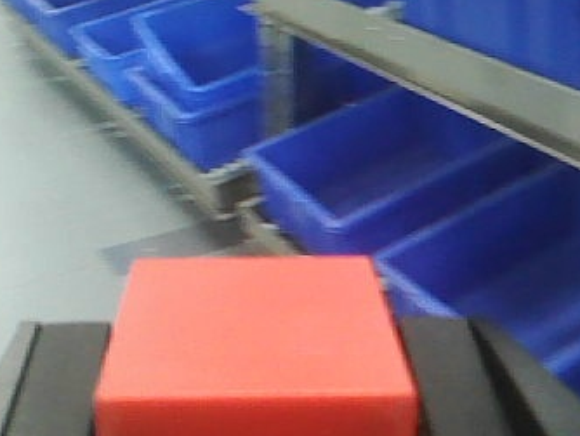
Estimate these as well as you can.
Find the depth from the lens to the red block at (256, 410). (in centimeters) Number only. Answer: 8.9
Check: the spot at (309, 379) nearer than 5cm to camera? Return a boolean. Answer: false
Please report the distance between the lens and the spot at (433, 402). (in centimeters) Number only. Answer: 9.4
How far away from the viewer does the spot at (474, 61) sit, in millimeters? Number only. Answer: 1049
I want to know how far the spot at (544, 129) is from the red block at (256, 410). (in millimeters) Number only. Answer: 999
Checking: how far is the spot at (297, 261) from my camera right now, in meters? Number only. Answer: 0.116
